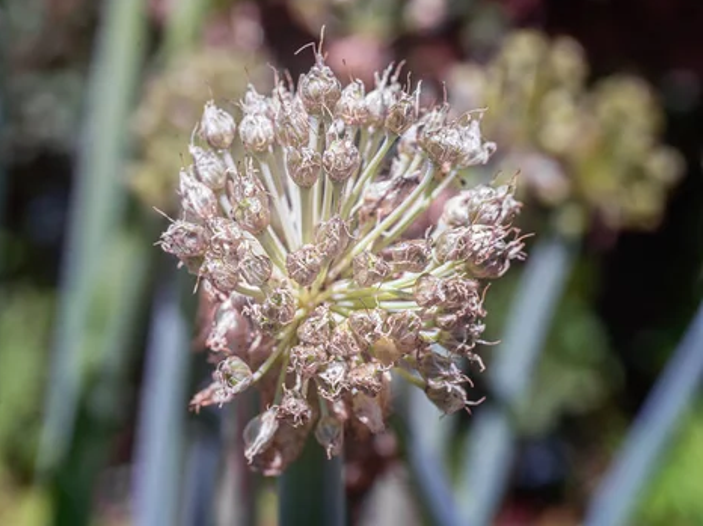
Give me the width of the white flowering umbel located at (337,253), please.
0.046 metres

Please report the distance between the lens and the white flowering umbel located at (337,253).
0.201 metres

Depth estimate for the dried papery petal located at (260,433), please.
0.198 metres

